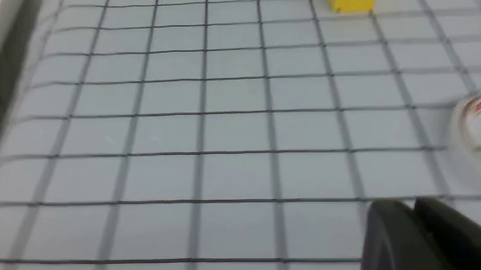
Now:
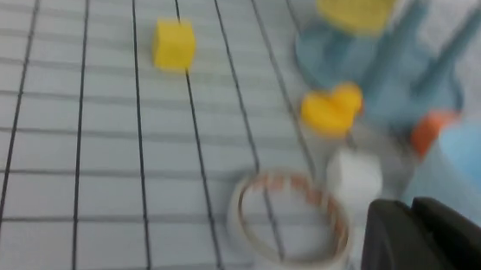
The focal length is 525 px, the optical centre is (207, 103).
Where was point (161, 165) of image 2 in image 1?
[359, 98]
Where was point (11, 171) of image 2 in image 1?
[207, 113]
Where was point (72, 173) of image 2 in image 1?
[264, 112]
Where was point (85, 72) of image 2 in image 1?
[262, 25]
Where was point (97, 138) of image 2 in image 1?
[285, 80]
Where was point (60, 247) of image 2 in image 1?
[265, 177]
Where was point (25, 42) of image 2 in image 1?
[203, 9]
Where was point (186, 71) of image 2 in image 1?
[370, 11]
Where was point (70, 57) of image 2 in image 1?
[246, 15]
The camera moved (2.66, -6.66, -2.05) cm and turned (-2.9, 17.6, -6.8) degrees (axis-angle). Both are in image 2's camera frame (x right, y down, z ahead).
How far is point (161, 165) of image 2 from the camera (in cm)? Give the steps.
Match in image 1: (359, 98)
Lens distortion: small
Without the rotation = (359, 98) rotated by (2.9, -17.6, 6.8) degrees = (195, 80)
Parallax in y = 80 − 165 = -85 px
Pixels from centre = 80 − 103 = -23 px
Depth = (focal length × move down − pixels from centre × move ahead) / parallax = (525 × (-6.66) − (-23) × (-2.05)) / (-85) = (-3496.5 − 47.15) / (-85) = -3543.65 / (-85) = 41.7 cm
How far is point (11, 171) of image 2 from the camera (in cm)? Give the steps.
Match in image 1: (207, 113)
Lens distortion: small
Without the rotation = (207, 113) rotated by (2.9, -17.6, 6.8) degrees = (41, 76)
Parallax in y = 76 − 171 = -95 px
Pixels from centre = 76 − 103 = -27 px
Depth = (focal length × move down − pixels from centre × move ahead) / parallax = (525 × (-6.66) − (-27) × (-2.05)) / (-95) = (-3496.5 − 55.35) / (-95) = -3551.85 / (-95) = 37.4 cm
